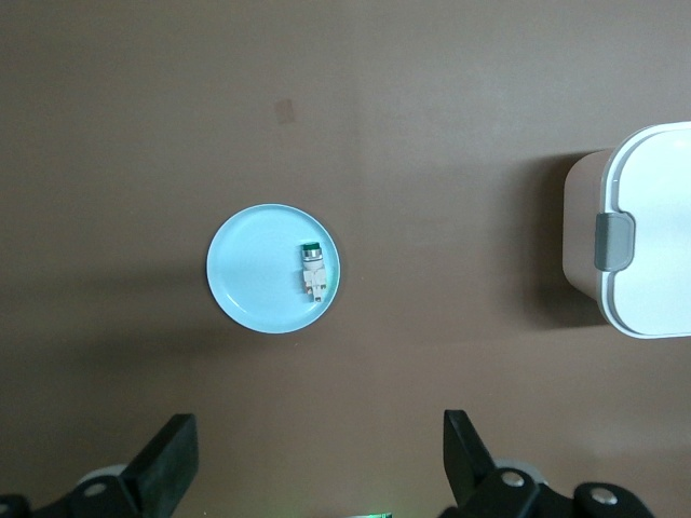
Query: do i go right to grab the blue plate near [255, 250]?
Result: No
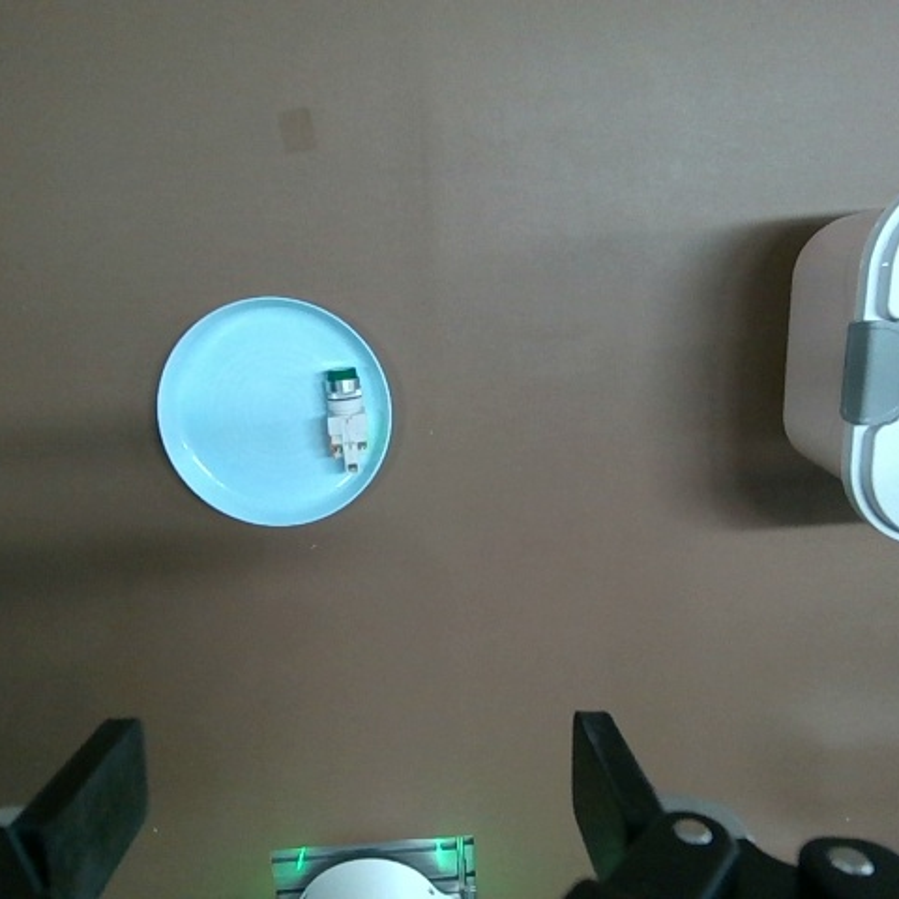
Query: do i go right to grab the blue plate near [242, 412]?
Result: No
